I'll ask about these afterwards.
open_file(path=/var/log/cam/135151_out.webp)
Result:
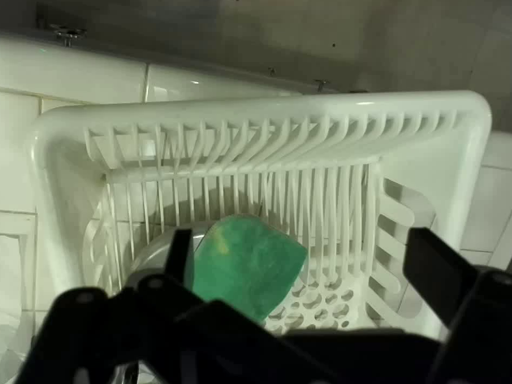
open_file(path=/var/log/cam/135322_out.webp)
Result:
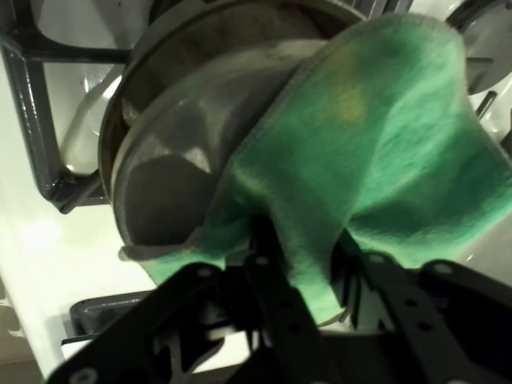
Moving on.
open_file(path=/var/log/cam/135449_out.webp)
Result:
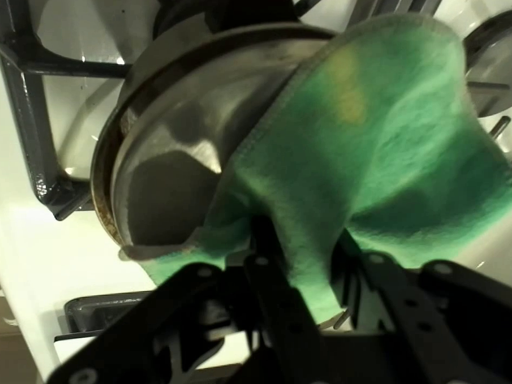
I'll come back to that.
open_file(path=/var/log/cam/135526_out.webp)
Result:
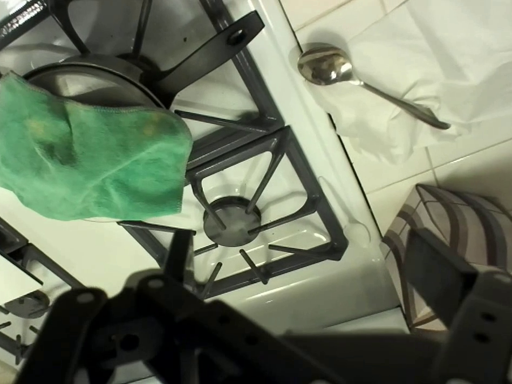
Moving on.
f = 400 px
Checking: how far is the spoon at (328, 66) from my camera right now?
15.3 inches.
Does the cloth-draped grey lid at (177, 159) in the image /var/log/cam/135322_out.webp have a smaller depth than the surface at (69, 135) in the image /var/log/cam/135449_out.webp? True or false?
True.
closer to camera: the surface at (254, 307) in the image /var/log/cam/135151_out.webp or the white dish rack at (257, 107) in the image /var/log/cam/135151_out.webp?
The white dish rack at (257, 107) in the image /var/log/cam/135151_out.webp.
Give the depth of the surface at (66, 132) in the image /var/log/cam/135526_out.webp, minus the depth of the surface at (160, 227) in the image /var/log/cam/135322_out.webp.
6.4 inches.
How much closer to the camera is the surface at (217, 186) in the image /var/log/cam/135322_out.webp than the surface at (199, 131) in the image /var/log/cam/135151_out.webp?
5.4 inches.
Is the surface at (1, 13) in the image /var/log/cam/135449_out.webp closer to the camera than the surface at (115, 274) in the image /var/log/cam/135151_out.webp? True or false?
True.
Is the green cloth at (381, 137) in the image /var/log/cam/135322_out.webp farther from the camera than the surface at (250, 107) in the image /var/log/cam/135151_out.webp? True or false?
False.
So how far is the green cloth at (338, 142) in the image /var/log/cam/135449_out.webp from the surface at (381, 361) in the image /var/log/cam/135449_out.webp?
2.7 inches.
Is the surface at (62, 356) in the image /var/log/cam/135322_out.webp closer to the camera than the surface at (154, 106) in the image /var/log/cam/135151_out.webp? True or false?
False.
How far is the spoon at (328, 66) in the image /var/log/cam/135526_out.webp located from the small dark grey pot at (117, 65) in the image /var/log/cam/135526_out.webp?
7.8 inches.
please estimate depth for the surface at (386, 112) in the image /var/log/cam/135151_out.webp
11.8 inches.
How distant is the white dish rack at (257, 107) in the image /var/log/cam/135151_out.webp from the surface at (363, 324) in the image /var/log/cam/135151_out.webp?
12.8 inches.
